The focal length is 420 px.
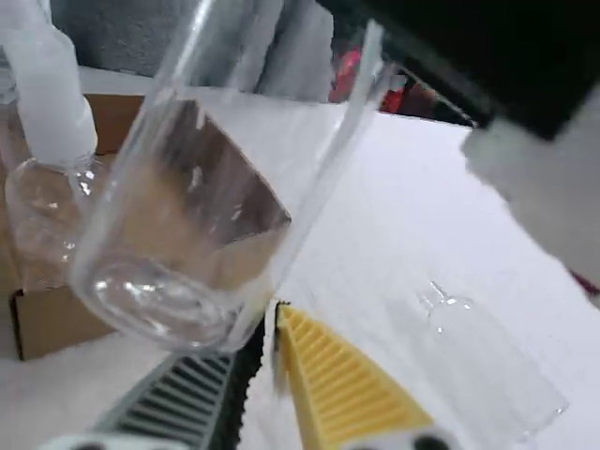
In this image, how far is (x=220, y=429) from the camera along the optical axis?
0.270 feet

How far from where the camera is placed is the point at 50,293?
0.18 m

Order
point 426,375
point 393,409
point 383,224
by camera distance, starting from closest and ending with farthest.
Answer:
1. point 393,409
2. point 426,375
3. point 383,224

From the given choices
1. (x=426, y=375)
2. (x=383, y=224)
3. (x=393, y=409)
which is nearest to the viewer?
(x=393, y=409)

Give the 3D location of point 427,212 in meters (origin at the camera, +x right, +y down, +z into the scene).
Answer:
(0.129, -0.014, 0.430)

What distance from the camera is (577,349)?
334 millimetres

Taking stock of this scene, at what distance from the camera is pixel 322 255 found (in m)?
0.33

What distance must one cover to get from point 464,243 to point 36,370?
13.89 inches

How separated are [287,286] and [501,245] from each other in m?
0.25

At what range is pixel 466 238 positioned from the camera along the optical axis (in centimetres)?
41.3

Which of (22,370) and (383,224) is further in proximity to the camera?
(383,224)

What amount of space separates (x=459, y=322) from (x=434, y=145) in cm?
31.3

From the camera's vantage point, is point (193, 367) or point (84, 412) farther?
point (84, 412)

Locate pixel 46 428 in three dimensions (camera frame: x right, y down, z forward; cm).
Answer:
(-11.4, 9.1, 18.9)

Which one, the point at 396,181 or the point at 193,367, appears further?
the point at 396,181

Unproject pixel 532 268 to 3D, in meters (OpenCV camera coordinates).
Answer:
(0.222, 0.040, 0.407)

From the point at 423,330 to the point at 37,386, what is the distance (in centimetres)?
23.5

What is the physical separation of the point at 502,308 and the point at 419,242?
0.283ft

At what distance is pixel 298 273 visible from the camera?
0.31 meters

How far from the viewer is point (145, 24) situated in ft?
1.32

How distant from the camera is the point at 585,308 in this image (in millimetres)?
378

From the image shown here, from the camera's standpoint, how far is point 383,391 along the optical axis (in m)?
0.09

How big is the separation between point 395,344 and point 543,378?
0.373 feet
